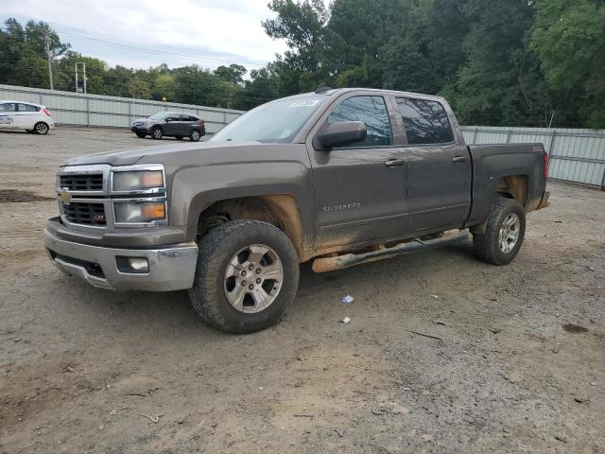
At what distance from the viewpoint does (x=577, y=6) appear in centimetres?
1708

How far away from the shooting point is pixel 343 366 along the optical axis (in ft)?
10.5

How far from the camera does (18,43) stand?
63656 millimetres

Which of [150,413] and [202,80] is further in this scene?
[202,80]

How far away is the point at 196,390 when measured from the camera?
2.87 meters

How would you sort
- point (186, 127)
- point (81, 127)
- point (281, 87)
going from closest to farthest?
point (186, 127) → point (81, 127) → point (281, 87)

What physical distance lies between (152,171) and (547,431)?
285 cm

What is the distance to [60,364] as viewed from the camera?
10.1 ft

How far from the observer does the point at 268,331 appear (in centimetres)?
370

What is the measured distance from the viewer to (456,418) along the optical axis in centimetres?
267

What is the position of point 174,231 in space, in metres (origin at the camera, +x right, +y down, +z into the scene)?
(-0.87, 0.03, 3.17)

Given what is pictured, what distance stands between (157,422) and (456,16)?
43879 mm

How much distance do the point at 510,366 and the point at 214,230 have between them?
7.69ft

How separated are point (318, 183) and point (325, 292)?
1274 millimetres

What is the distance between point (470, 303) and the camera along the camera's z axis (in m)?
4.54

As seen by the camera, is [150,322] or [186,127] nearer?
[150,322]

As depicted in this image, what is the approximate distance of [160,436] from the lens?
244 cm

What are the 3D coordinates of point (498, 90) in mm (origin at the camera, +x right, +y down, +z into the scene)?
(13185, -9182, 31344)

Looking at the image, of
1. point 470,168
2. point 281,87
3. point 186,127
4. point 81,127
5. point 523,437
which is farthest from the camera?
point 281,87

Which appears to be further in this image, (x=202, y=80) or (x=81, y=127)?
(x=202, y=80)

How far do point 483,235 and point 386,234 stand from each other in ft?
6.05

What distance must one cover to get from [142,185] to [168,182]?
17cm

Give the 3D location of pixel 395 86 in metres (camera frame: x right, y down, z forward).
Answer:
(9.28, -13.99, 46.47)
